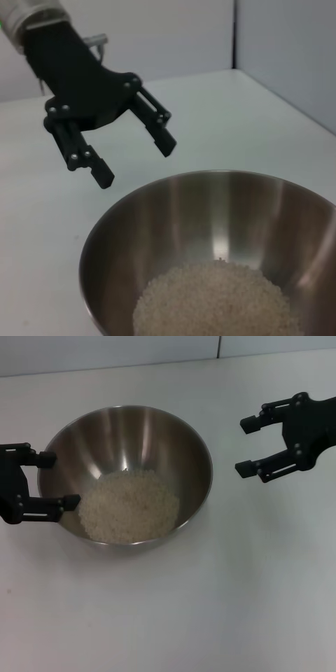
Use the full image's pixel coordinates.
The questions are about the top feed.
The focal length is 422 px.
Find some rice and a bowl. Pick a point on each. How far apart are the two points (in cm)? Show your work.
Rice: pixel (216, 297), depth ≈ 38.9 cm
Bowl: pixel (318, 230), depth ≈ 36.9 cm
Difference across the image ≈ 10.8 cm
Depth difference = 38.9 − 36.9 = 2.0 cm
Straight-line distance = √(difference across the image² + depth difference²) = √(10.8² + 2.0²) = 11.0 cm
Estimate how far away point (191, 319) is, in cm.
36.5
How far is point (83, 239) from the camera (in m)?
0.47
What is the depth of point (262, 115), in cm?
73.1
